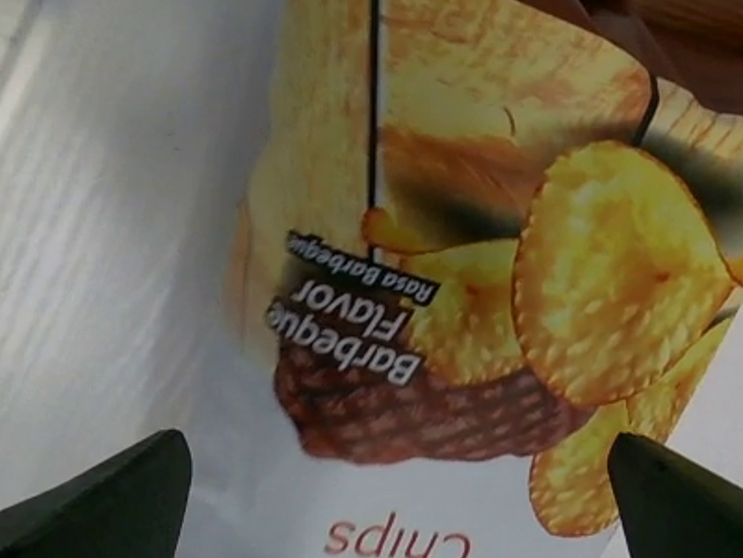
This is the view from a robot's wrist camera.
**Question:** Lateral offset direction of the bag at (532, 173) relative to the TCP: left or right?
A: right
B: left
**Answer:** A

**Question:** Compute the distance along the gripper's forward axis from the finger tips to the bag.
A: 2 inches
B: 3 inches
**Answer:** A

